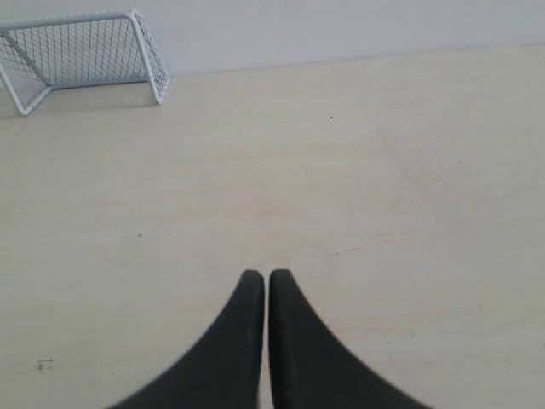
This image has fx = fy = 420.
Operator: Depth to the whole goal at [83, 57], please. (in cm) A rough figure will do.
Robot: ~62 cm.
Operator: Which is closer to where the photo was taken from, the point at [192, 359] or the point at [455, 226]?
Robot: The point at [192, 359].
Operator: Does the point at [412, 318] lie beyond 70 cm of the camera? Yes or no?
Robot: No.
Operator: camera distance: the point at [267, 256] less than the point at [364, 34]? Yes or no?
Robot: Yes.
